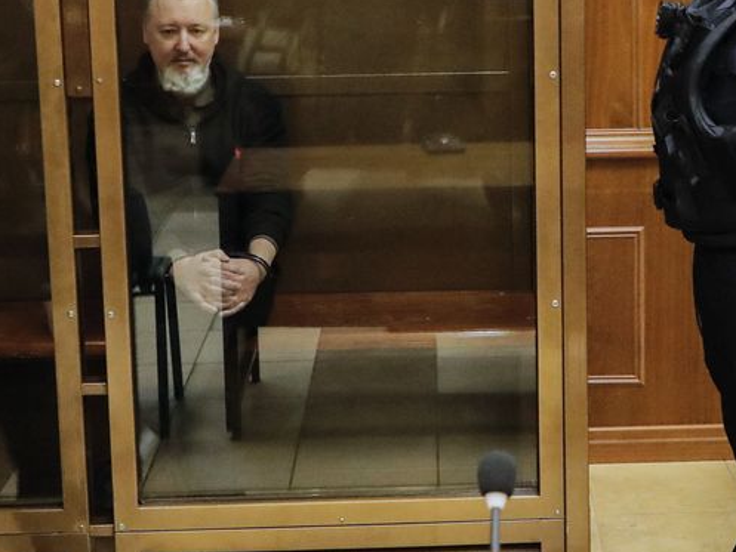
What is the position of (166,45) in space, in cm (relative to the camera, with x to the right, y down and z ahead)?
(-36, -42, 283)

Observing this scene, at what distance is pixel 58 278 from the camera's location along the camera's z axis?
9.39 feet

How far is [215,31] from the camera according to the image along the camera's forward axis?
2860mm

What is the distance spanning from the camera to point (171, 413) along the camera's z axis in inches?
118

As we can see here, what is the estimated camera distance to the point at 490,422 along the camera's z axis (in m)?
2.98

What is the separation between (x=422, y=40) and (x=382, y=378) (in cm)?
66

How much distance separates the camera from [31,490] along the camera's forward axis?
10.0 ft

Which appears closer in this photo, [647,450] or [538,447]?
[538,447]

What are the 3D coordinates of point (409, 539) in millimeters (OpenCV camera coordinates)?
(78, 482, 2916)

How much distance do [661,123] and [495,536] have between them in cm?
159

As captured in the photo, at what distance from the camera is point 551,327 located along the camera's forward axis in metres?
2.84

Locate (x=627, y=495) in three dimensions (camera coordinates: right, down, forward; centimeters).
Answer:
(65, 55, 396)

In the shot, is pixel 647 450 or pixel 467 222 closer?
pixel 467 222

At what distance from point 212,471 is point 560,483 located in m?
0.65

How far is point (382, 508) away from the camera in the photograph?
9.54 ft

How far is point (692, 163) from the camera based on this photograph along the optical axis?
2.80 meters

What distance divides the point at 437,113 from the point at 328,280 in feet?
1.27

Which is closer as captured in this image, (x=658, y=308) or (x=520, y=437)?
(x=520, y=437)

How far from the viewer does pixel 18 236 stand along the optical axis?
9.92 feet

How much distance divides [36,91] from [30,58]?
0.06 m

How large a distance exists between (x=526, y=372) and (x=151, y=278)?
71cm
